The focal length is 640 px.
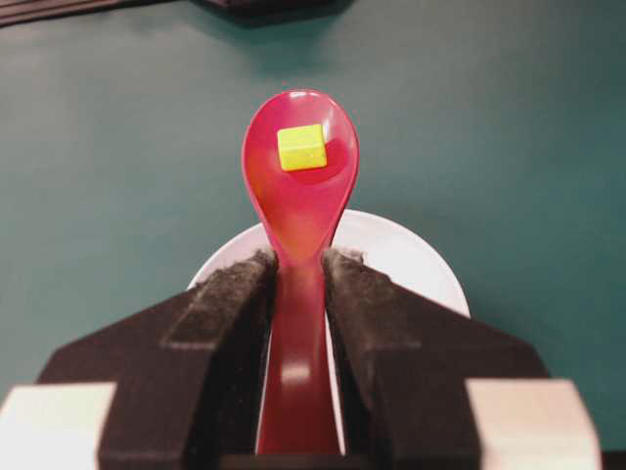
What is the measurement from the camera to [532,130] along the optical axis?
483 millimetres

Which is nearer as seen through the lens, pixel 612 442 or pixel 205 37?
pixel 612 442

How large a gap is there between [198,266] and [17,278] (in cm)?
13.3

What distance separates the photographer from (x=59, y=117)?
0.555 meters

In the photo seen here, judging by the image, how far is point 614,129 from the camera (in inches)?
18.63

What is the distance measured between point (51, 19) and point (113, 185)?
26.1cm

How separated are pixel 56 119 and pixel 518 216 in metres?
0.392

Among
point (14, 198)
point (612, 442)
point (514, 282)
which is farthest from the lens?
point (14, 198)

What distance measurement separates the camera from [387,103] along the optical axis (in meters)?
0.518

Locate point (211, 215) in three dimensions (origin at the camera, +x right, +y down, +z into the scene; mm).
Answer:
(-72, -21, 468)

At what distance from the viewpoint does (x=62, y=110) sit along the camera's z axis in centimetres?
56.0

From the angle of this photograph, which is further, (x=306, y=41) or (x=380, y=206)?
(x=306, y=41)

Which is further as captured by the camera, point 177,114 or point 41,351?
point 177,114

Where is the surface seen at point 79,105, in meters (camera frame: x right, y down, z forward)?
(-0.202, -0.122, 0.561)

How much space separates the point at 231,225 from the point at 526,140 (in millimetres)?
229

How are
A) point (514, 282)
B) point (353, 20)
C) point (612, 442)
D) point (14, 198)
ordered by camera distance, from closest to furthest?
1. point (612, 442)
2. point (514, 282)
3. point (14, 198)
4. point (353, 20)

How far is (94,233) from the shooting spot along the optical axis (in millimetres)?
472

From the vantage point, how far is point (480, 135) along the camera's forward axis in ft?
1.593

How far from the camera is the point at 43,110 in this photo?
56.3 centimetres

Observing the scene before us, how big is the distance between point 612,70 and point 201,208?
0.346 metres

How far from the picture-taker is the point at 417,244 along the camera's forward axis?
0.364m

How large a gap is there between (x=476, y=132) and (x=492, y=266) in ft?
0.405

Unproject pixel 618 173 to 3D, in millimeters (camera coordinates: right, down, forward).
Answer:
(219, -50, 448)
